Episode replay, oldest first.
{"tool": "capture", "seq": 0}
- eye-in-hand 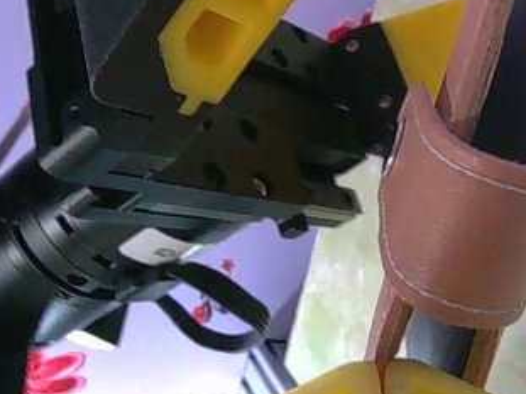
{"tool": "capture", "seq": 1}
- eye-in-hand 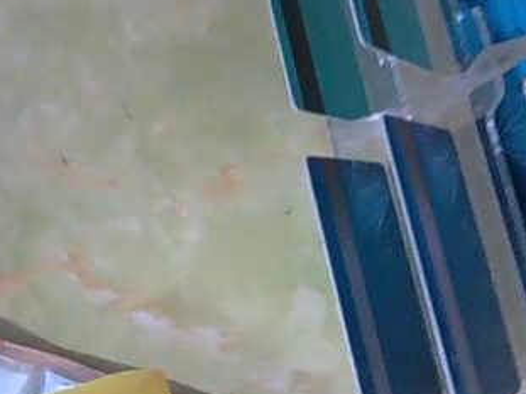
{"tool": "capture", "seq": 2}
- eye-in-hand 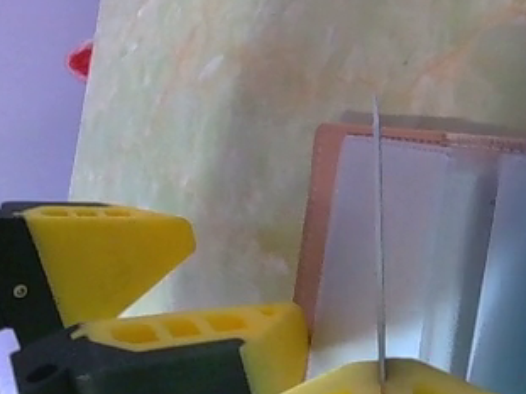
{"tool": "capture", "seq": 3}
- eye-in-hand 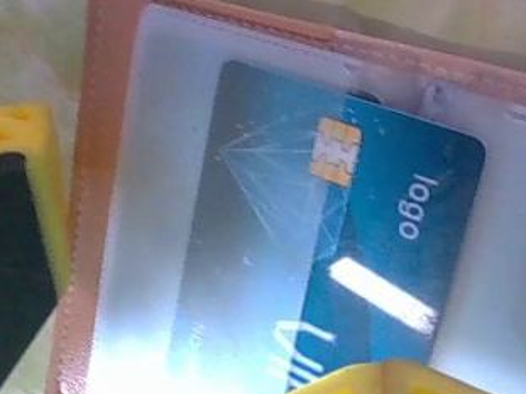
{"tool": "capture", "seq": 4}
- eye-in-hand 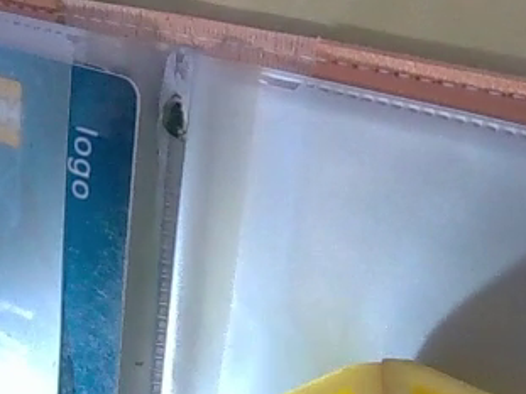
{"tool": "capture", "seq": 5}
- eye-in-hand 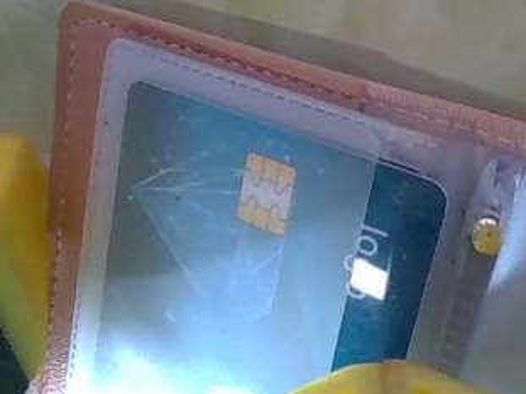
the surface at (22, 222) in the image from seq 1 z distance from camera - 0.274 meters
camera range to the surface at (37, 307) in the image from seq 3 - 0.139 meters
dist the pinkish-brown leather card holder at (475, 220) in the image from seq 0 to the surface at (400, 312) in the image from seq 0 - 0.018 meters
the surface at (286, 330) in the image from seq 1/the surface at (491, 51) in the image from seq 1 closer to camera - The surface at (491, 51) in the image from seq 1
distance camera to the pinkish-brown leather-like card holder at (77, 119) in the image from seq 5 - 0.120 meters
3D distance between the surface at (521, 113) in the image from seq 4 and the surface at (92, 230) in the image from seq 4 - 0.071 meters
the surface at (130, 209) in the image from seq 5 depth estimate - 0.116 meters
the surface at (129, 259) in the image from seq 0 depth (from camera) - 0.193 meters
